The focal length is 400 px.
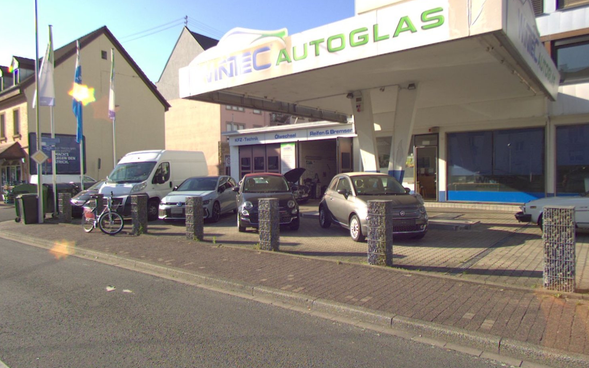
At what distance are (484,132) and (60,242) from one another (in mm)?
14972

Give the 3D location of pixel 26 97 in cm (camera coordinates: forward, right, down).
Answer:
(2626, -1830, -572)

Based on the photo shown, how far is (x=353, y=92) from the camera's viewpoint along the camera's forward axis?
41.3 feet

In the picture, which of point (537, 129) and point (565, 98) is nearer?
point (565, 98)

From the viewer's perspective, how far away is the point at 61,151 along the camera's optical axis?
2797 centimetres

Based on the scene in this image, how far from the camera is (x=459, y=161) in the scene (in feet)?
54.3

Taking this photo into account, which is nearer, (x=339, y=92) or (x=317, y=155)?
(x=339, y=92)

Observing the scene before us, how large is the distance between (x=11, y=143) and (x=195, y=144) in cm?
1784

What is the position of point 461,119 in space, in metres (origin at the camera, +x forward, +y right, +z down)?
(15.72, 6.40, -2.42)

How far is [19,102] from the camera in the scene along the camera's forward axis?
88.9 feet

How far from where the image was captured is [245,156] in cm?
2461

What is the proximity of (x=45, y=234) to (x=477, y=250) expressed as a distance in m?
11.2

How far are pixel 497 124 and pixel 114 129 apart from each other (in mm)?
27175

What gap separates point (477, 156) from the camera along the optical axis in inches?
636

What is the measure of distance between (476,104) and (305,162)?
10.3 metres

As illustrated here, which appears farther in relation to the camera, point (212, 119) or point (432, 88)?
point (212, 119)

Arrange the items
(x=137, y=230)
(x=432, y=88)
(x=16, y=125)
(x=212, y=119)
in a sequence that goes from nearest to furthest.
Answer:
(x=137, y=230), (x=432, y=88), (x=16, y=125), (x=212, y=119)

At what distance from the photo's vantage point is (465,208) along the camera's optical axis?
15.7 m

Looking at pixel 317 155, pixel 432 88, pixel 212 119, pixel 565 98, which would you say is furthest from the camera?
pixel 212 119

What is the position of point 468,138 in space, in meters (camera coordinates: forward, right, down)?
(16.34, 6.91, -1.75)

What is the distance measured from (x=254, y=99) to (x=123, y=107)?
75.7 feet

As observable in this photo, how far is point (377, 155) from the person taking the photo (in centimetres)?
1244

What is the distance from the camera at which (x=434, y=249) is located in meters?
7.79
